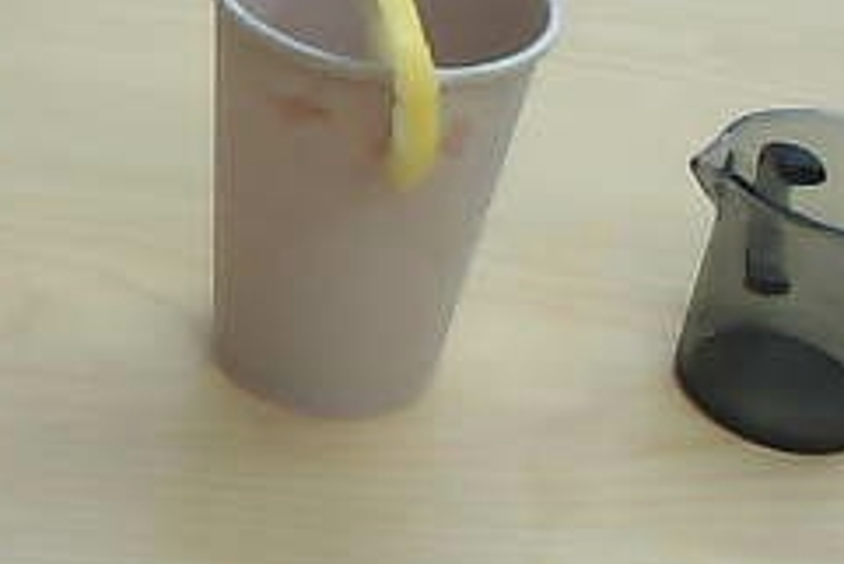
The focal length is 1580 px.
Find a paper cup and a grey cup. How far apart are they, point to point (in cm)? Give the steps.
Paper cup: at (369, 159), depth ≈ 30.3 cm
Grey cup: at (821, 274), depth ≈ 33.9 cm
Offset in the image plane ≈ 9.9 cm
Depth offset = 33.9 - 30.3 = 3.6 cm
Straight-line distance = √(offset in the image plane² + depth offset²) = √(9.9² + 3.6²) = 10.5 cm
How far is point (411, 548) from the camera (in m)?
0.321
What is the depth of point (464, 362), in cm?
37.7
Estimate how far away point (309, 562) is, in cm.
31.3
